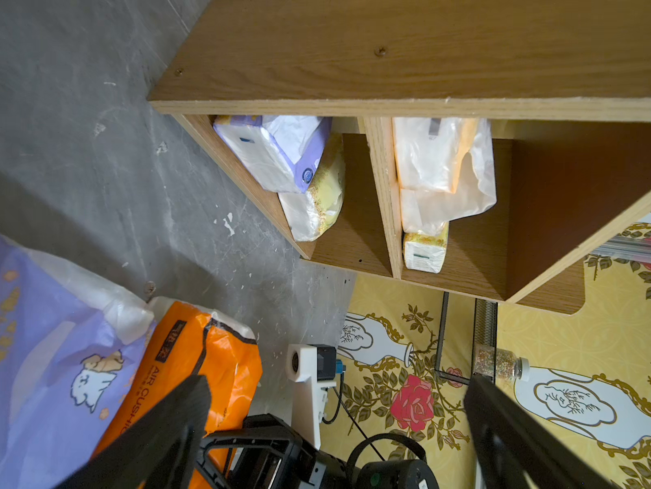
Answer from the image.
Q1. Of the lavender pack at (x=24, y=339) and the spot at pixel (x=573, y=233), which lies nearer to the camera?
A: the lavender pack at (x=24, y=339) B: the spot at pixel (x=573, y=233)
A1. A

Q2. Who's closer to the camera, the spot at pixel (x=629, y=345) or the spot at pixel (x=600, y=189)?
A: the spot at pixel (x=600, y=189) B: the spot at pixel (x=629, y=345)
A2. A

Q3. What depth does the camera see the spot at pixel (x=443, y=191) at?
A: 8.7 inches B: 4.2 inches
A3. A

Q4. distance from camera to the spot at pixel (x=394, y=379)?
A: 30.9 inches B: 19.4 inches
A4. A

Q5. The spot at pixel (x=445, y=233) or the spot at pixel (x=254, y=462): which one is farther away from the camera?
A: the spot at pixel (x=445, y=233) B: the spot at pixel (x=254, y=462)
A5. A

